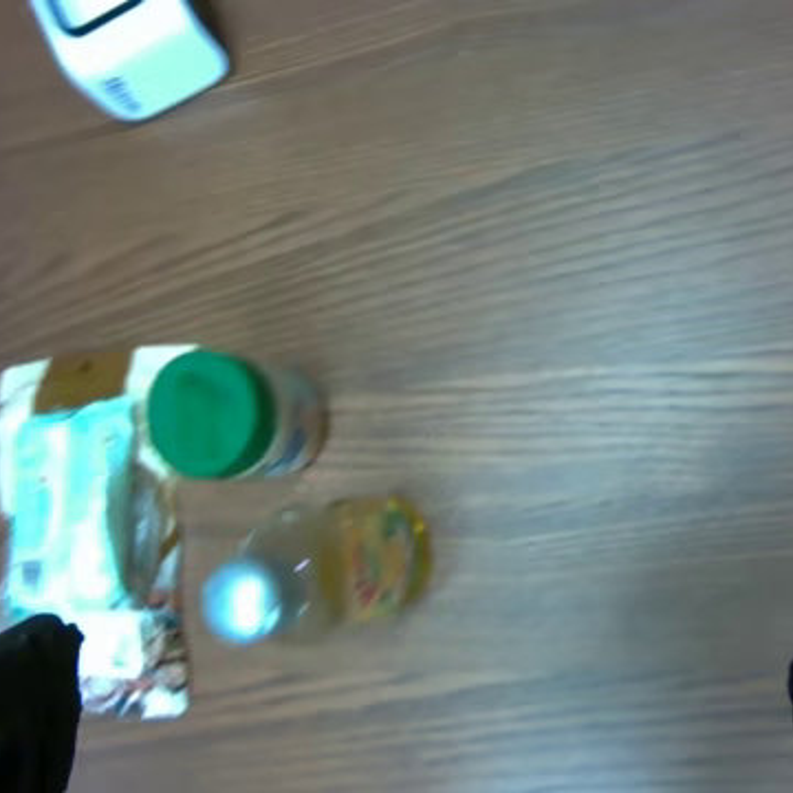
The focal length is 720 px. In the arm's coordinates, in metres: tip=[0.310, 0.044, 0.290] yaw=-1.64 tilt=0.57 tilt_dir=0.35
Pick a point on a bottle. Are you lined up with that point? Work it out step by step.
Bottle: pixel (322, 573)
Going straight down, the gripper lands at: (594, 507)
Error right in the image ≈ -0.099 m
Error up in the image ≈ -0.021 m
Image right, in the arm's axes = (cos(yaw), sin(yaw)) = (cos(-1.64), sin(-1.64)) = (-0.069, -0.998)
Image up, in the arm's axes = (-sin(yaw), cos(yaw)) = (0.998, -0.069)
Move = error right × image right + error up × image up = -0.099 × (-0.069, -0.998) + (-0.021) × (0.998, -0.069) = (-0.014, 0.100) m
Target = tip + move = (0.310, 0.044) + (-0.014, 0.100) = (0.296, 0.144) m
Distance to move = √((-0.014)² + 0.100²) = 0.101 m
Lined up (within 0.02 m)? 0.101 ≥ 0.02, so no
